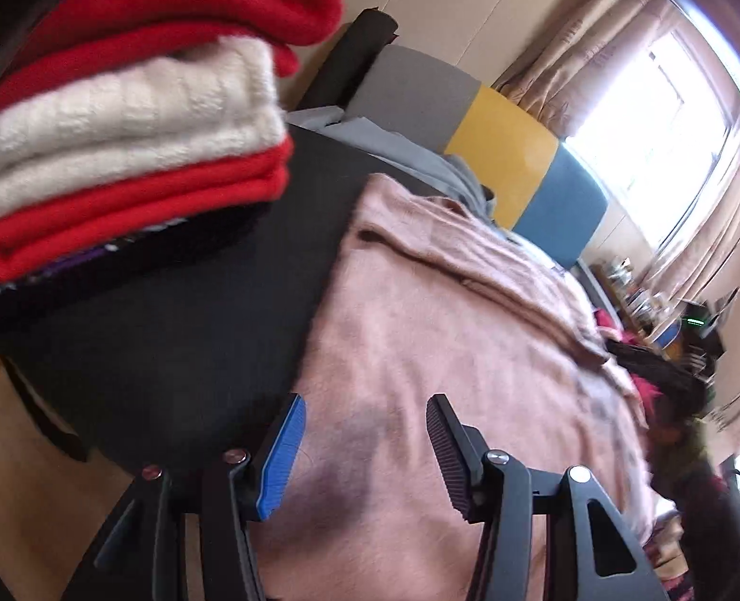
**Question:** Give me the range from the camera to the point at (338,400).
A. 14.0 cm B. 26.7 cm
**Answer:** A. 14.0 cm

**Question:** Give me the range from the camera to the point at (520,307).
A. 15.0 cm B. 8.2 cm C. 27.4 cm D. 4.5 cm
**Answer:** C. 27.4 cm

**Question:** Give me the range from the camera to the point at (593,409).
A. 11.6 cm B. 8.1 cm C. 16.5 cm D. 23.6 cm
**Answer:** D. 23.6 cm

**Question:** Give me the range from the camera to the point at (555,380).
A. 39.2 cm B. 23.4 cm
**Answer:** B. 23.4 cm

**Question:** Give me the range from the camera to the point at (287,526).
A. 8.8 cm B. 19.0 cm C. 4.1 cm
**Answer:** A. 8.8 cm

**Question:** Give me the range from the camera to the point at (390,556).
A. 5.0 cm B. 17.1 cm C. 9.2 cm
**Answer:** C. 9.2 cm

